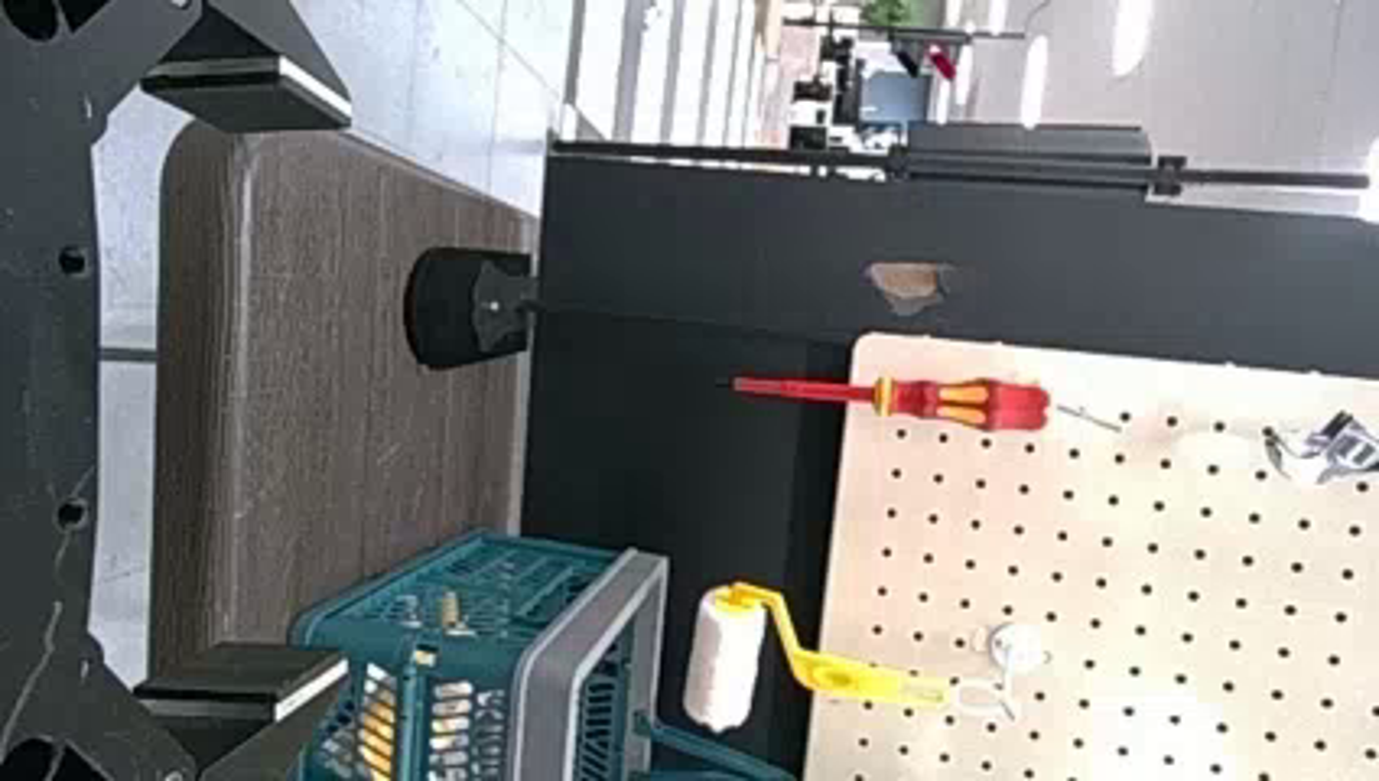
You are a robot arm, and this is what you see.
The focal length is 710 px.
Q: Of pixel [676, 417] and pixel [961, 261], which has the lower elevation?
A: pixel [676, 417]
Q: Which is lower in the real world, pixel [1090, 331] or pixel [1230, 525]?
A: pixel [1090, 331]
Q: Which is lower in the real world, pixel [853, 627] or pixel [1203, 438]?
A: pixel [853, 627]
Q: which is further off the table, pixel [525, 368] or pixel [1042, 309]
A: pixel [1042, 309]
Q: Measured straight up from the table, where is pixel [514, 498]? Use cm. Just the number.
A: 0.0
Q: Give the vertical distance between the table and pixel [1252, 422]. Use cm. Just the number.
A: 53.2
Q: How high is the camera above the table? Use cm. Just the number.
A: 27.8
